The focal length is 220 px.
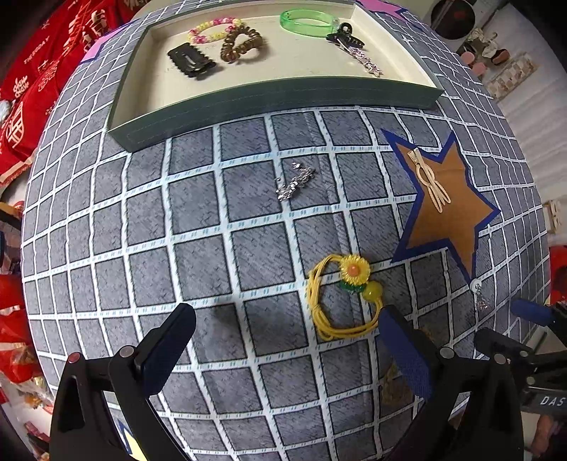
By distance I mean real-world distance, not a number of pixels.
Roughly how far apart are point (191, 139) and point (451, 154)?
9.24 inches

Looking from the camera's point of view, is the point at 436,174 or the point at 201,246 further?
the point at 436,174

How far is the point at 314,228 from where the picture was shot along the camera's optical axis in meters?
0.136

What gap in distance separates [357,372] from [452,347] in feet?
0.309

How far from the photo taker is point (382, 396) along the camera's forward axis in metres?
0.123

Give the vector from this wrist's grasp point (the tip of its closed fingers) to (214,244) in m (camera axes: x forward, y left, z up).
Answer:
(0.000, 0.044, 0.033)

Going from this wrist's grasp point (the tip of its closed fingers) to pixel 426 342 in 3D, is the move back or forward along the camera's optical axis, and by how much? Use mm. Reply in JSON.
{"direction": "back", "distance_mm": 61}

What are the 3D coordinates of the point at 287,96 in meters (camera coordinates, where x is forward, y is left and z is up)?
(0.133, -0.001, 0.105)

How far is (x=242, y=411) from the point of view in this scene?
0.383 ft

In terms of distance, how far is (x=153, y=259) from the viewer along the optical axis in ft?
0.416

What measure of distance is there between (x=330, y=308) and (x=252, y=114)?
149 mm

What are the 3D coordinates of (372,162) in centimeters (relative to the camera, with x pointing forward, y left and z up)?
(14.7, -6.5, 6.0)

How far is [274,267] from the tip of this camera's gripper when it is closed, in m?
0.021

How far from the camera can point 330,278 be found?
0.132m

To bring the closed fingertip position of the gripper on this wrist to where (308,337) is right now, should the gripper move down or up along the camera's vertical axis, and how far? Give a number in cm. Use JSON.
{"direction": "down", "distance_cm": 2.4}

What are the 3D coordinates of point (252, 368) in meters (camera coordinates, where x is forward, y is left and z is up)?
(0.122, 0.021, -0.080)

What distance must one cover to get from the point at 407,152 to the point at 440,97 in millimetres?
134

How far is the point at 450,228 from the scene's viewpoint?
0.477 feet

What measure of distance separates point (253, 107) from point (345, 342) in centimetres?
17.5

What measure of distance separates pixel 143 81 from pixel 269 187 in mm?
187

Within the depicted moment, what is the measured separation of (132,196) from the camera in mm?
130

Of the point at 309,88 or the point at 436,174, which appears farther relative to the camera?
the point at 436,174

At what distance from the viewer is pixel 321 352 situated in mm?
127

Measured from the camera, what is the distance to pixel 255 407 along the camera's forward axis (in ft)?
0.387
